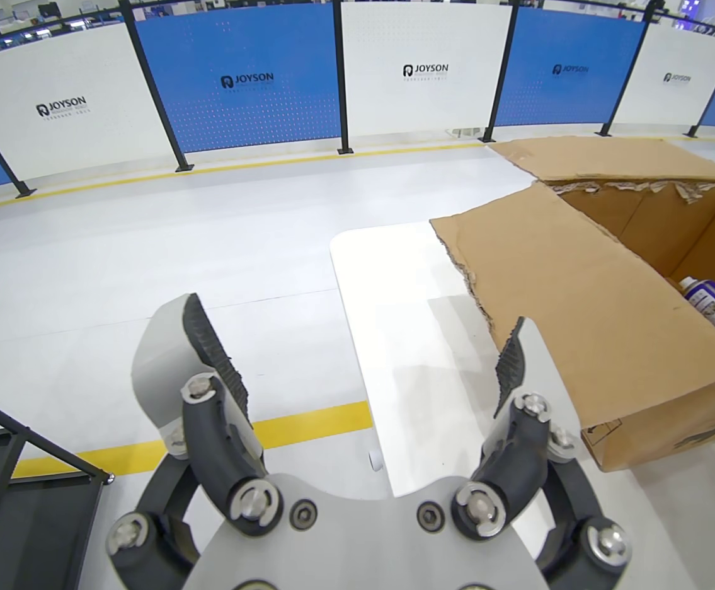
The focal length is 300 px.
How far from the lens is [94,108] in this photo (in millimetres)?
2207

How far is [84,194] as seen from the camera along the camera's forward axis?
90.79 inches

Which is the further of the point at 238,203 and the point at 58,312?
the point at 238,203

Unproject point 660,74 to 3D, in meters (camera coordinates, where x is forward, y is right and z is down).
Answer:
(2.754, 3.087, -2.268)

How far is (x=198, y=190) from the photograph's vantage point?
2.27m

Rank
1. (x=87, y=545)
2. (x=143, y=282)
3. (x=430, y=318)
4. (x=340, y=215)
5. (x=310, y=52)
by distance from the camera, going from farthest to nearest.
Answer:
(x=310, y=52) → (x=340, y=215) → (x=143, y=282) → (x=87, y=545) → (x=430, y=318)

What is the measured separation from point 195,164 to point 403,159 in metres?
1.82

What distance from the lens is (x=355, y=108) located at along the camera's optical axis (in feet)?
8.55

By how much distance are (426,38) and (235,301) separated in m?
2.52

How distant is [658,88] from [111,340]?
16.693 ft

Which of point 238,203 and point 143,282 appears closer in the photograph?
point 143,282

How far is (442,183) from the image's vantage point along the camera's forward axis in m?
2.31

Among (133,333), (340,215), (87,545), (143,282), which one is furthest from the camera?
(340,215)

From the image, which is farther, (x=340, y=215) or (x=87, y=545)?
(x=340, y=215)

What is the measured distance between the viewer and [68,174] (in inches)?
96.97

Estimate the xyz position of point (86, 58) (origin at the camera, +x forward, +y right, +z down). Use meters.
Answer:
(2.002, -1.913, -1.673)

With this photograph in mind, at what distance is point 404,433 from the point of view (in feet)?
0.90

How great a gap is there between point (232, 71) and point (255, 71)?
0.547ft

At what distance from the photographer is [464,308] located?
15.50 inches

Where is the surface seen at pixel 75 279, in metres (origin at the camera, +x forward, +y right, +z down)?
(1.546, -1.489, -0.084)

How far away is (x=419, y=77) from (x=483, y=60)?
56.7 centimetres

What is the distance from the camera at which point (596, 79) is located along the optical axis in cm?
274.2

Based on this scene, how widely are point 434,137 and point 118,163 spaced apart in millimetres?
2826
